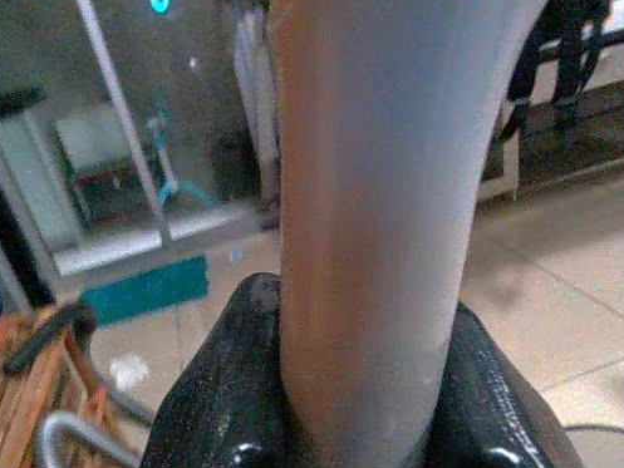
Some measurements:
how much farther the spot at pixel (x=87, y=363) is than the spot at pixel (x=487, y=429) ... 83.9 cm
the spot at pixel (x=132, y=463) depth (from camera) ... 78.9 cm
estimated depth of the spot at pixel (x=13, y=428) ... 60.6 cm
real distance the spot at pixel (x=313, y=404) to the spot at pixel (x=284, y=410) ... 0.5 cm
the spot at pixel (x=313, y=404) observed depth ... 6.1 cm
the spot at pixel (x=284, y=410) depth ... 6.3 cm
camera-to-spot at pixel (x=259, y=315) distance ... 6.7 cm
